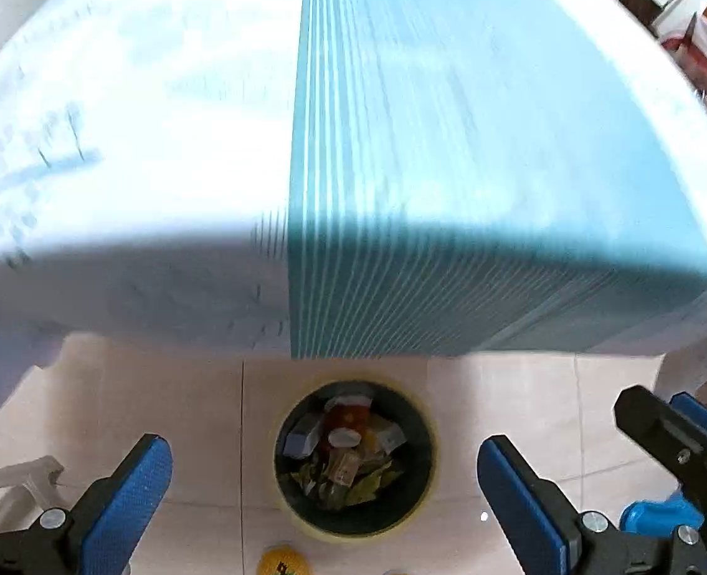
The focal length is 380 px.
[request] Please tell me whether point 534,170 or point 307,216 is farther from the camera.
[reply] Point 534,170.
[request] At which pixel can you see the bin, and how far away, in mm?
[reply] 353,460, 565 mm
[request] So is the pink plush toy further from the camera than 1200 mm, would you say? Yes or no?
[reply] There isn't a pink plush toy in this view.
